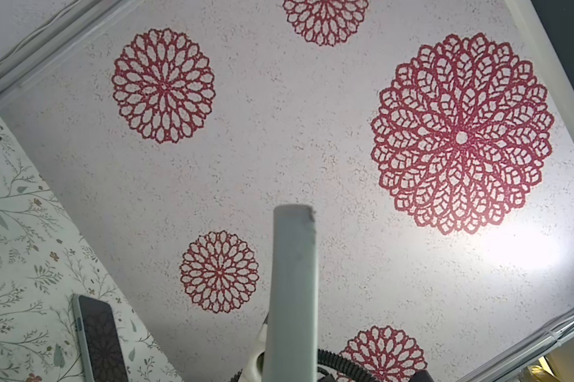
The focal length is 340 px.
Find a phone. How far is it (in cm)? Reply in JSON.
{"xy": [105, 370], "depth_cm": 49.0}
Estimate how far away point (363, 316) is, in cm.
75.2
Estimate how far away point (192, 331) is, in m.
0.741
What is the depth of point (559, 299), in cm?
76.1
